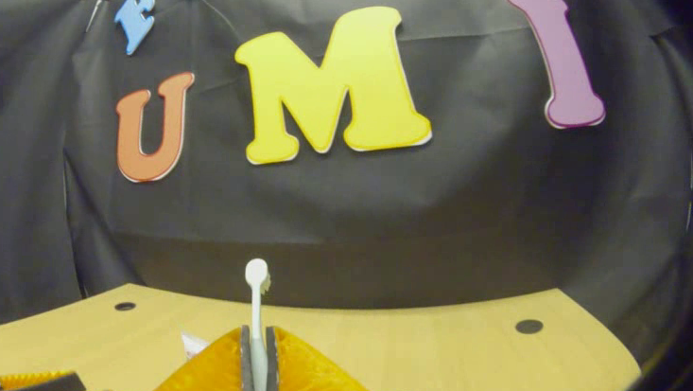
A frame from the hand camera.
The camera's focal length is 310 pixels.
Input: what depth is pixel <325, 115> at
Report lengths in mm.
Output: 543 millimetres
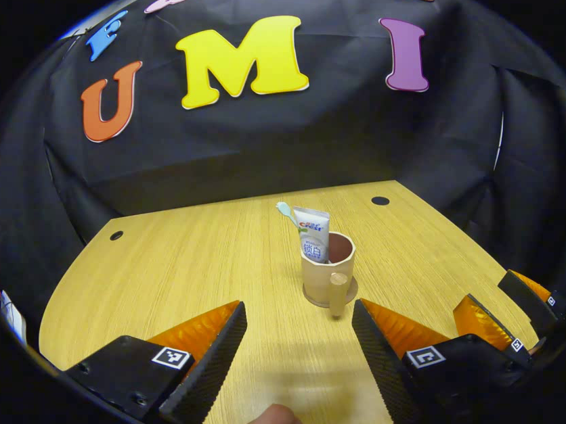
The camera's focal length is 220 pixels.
Input: what depth is pixel <249, 207> at
Report lengths in mm.
Output: 623 millimetres
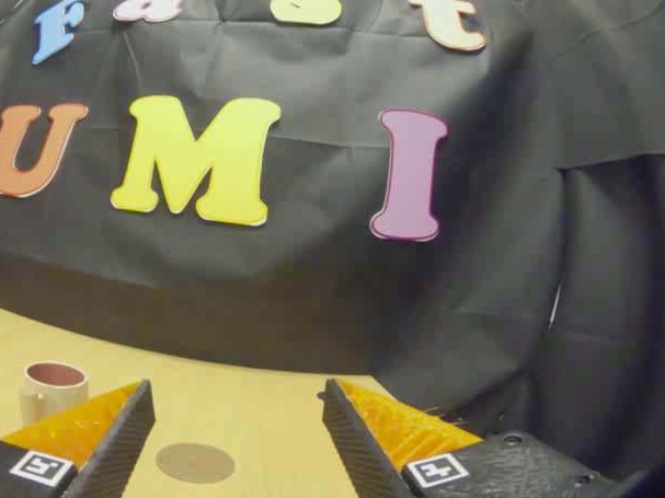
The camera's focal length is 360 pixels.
Input: what depth is the coaster located at <195, 461> at
Report lengths in mm.
Output: 330 millimetres
